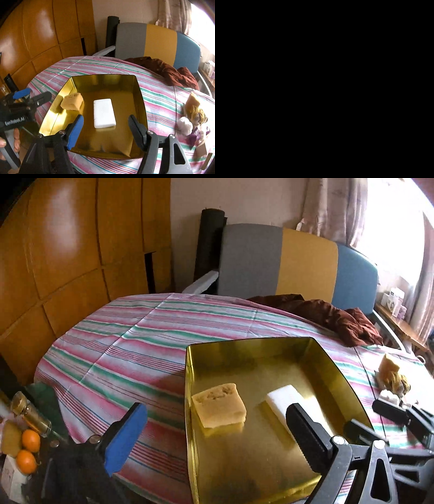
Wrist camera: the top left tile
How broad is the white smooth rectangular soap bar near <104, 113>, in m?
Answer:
A grasp on the white smooth rectangular soap bar near <104, 113> requires a jaw opening of about 0.057 m.
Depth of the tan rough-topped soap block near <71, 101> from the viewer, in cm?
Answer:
The distance between the lens and the tan rough-topped soap block near <71, 101> is 24.7 cm.
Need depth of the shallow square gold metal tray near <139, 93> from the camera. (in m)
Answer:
From the viewpoint of this photo, the shallow square gold metal tray near <139, 93> is 0.232 m away.
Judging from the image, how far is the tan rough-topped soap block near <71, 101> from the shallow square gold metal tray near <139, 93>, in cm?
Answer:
Straight-line distance, the tan rough-topped soap block near <71, 101> to the shallow square gold metal tray near <139, 93>: 21.1 cm.
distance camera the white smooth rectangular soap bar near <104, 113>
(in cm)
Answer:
The white smooth rectangular soap bar near <104, 113> lies at roughly 22.6 cm from the camera.
